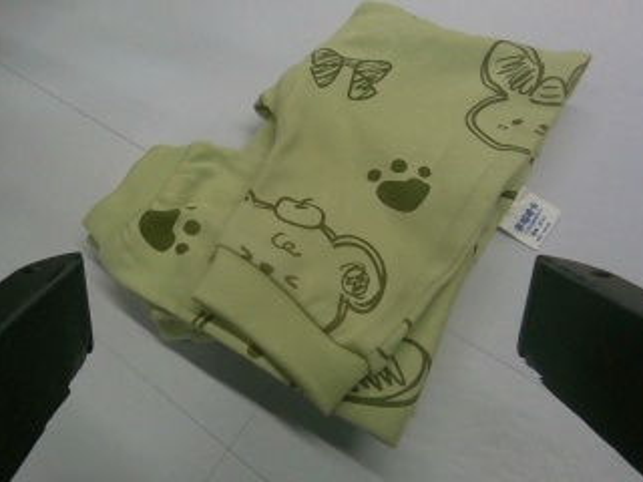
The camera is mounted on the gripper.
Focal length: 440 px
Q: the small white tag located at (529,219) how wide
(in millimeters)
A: 20 millimeters
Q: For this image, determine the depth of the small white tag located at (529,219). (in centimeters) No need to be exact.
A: Around 21 centimeters.
